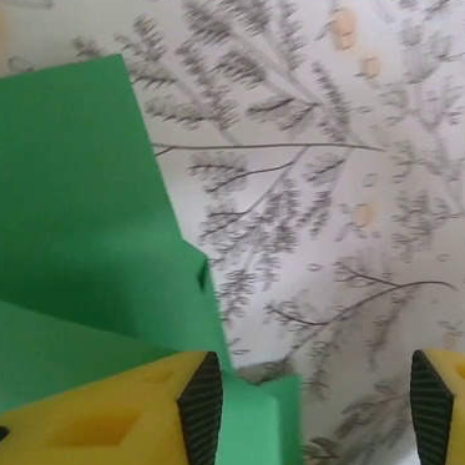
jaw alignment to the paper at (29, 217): left: 6 cm, up: 2 cm
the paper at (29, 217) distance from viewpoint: 11 cm
